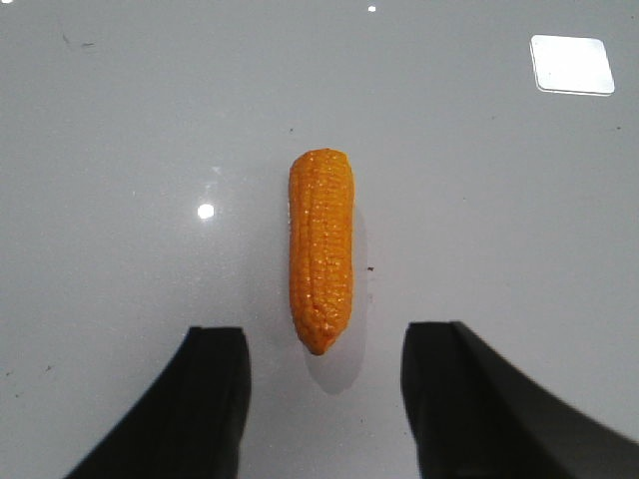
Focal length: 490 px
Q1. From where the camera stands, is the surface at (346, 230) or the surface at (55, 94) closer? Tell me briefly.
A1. The surface at (346, 230), I think.

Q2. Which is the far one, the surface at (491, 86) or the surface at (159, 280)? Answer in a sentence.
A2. The surface at (491, 86) is further away.

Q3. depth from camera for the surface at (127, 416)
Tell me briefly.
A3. Estimated at 8.3cm.

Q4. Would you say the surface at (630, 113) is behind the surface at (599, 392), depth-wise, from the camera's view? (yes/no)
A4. yes

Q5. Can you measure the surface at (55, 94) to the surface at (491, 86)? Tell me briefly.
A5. Somewhere around 35.9cm.

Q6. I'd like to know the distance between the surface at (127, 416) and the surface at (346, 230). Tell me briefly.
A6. Close to 22.8cm.

